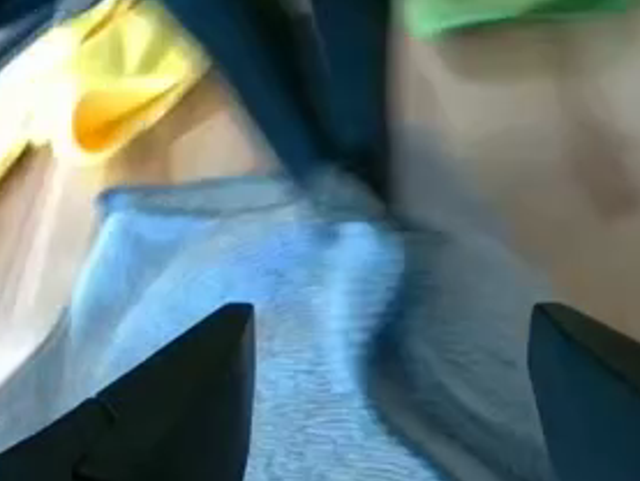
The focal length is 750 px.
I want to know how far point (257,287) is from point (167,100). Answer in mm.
170
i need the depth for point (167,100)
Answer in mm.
392
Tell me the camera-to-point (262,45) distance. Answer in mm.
147
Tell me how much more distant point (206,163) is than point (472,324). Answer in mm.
147
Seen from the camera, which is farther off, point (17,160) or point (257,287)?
point (17,160)
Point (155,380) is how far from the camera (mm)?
79
